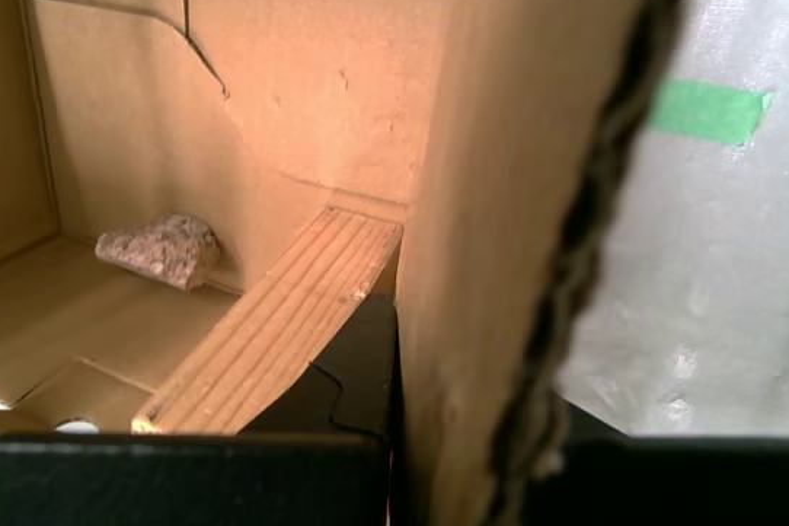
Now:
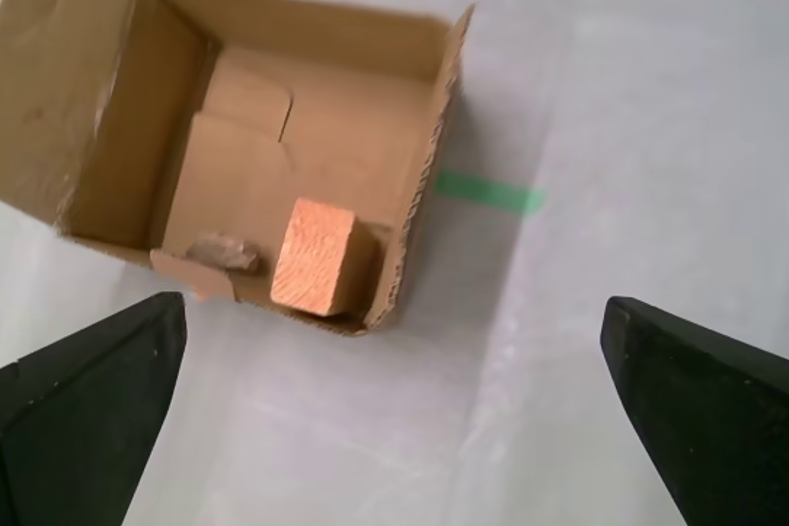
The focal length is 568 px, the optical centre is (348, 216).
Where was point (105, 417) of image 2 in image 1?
on the gripper
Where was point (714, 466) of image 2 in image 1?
on the gripper
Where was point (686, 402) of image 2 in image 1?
on the gripper
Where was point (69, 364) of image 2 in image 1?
on the gripper
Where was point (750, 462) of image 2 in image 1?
on the gripper
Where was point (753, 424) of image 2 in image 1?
on the gripper
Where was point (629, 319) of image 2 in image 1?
on the gripper
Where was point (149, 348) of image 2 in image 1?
on the gripper
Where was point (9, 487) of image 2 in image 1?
on the gripper
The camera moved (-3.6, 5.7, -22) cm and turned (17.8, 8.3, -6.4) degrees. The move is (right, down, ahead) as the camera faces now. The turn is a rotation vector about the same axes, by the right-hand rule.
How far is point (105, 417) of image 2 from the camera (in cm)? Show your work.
Match in image 1: it moves with the camera, so can't triangulate
Depth ≈ 7.8 cm
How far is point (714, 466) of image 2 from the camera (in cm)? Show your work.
Match in image 1: it moves with the camera, so can't triangulate
Depth ≈ 7.9 cm
